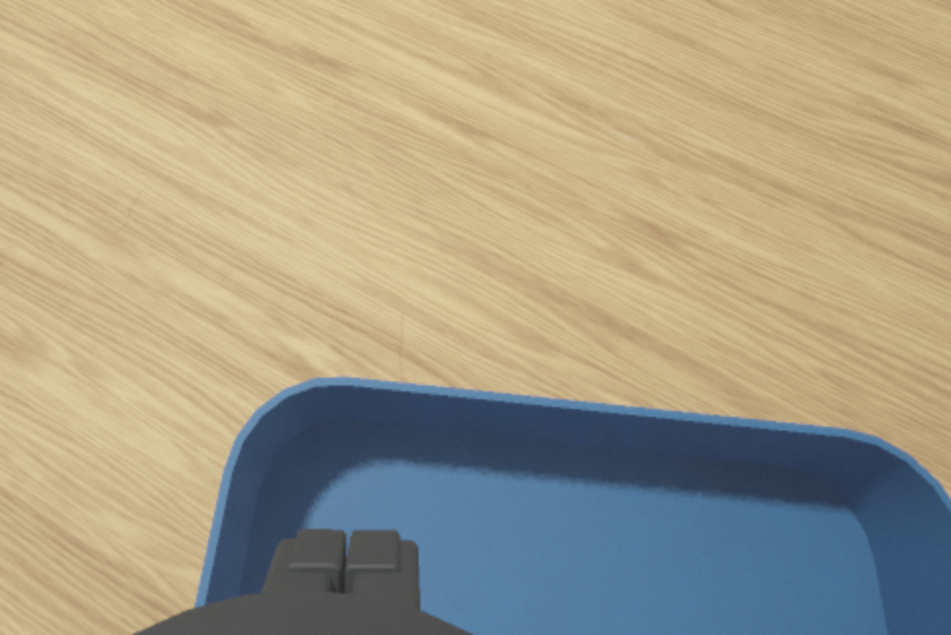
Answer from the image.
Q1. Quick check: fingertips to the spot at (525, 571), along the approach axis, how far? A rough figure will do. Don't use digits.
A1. Thirteen centimetres.

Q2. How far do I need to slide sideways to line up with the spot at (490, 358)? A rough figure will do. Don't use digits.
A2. Right five centimetres.

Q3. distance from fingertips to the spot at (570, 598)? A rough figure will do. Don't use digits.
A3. Seventeen centimetres.

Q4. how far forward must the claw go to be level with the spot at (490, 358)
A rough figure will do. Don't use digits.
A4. Eighteen centimetres.

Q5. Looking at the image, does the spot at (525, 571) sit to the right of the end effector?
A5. Yes.

